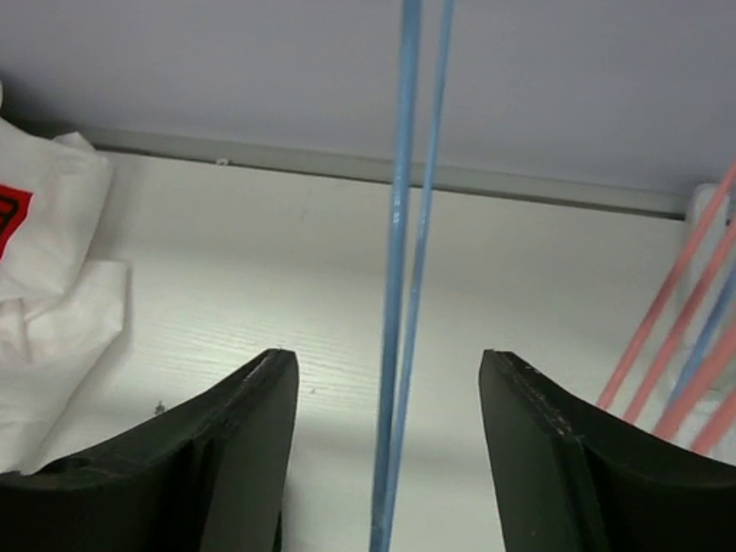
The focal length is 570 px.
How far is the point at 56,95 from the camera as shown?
600 mm

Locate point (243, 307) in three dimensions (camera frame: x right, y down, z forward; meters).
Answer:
(-0.120, 0.030, 0.548)

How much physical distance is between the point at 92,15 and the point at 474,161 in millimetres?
361

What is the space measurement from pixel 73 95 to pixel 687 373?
0.645 m

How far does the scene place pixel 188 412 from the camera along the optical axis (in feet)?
0.320

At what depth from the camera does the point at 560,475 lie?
0.079 meters

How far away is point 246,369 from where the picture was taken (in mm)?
124

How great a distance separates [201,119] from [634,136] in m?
0.421

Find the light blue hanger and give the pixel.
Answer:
(402,158)

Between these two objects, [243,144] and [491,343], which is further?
[243,144]

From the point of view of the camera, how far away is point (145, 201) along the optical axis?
1.966ft

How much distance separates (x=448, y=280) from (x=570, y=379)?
141 millimetres

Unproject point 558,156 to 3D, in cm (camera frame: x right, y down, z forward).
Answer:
(18.1, -11.3, 53.0)

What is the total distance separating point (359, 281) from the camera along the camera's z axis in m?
0.544

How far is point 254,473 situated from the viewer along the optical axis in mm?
107

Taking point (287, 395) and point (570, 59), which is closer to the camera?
point (287, 395)

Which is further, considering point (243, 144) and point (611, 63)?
point (243, 144)

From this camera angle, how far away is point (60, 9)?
18.62 inches
